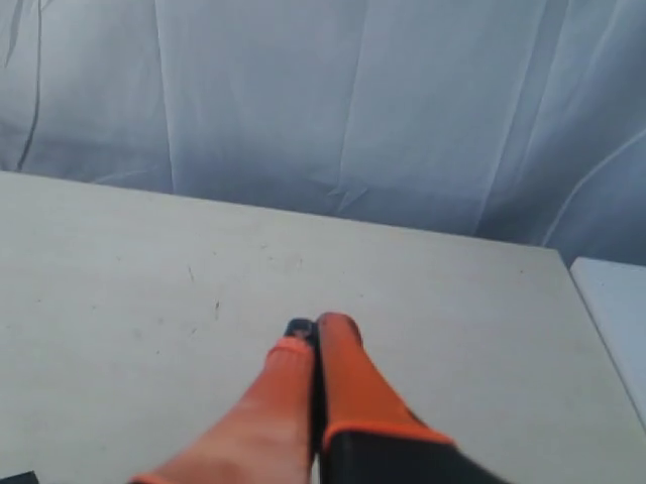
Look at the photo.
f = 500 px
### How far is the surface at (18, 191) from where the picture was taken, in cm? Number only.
64.2

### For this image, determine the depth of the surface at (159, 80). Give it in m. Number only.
0.652

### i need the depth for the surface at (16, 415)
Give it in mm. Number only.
424

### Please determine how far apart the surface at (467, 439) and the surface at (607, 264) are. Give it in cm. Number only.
35.1

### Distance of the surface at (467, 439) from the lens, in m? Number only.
0.470

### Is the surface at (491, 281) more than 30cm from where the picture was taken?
Yes.

